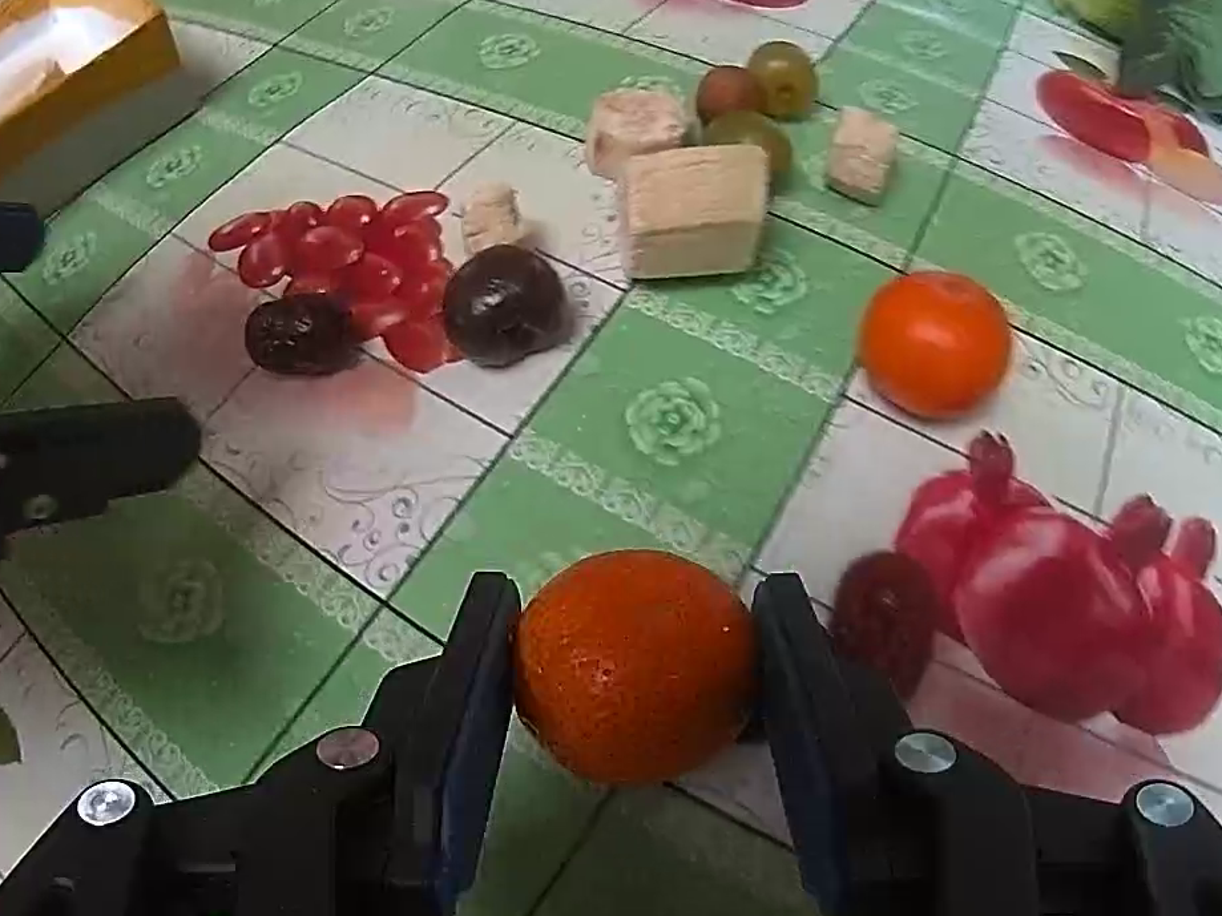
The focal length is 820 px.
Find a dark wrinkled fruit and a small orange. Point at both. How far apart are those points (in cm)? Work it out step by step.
Dark wrinkled fruit: at (504, 305), depth ≈ 17.7 cm
Small orange: at (934, 341), depth ≈ 16.4 cm
Gap across the image ≈ 9.2 cm
Depth gap = 17.7 - 16.4 = 1.3 cm
Straight-line distance = √(gap across the image² + depth gap²) = √(9.2² + 1.3²) = 9.3 cm
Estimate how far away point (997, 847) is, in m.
0.061
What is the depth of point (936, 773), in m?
0.072
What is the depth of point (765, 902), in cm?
12.1
